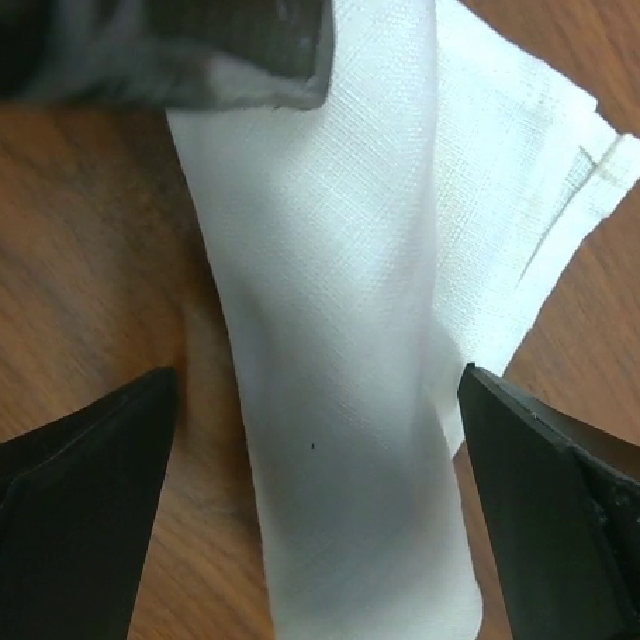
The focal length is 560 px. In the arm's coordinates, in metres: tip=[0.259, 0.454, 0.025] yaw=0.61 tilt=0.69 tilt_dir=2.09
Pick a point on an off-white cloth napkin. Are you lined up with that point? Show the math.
Off-white cloth napkin: pixel (393, 229)
Where the gripper would land, going straight down: (317, 379)
Gap right in the image ≈ 0.015 m
Gap up in the image ≈ 0.041 m
Image right, in the arm's axes = (cos(yaw), sin(yaw)) = (cos(0.61), sin(0.61)) = (0.820, 0.573)
Image up, in the arm's axes = (-sin(yaw), cos(yaw)) = (-0.573, 0.820)
Move = gap right × image right + gap up × image up = 0.015 × (0.820, 0.573) + 0.041 × (-0.573, 0.820) = (-0.011, 0.042) m
Goal = tip + move = (0.259, 0.454) + (-0.011, 0.042) = (0.248, 0.496) m
Length of the move = √((-0.011)² + 0.042²) = 0.043 m
Lined up (within 0.02 m)? 0.043 ≥ 0.02, so no
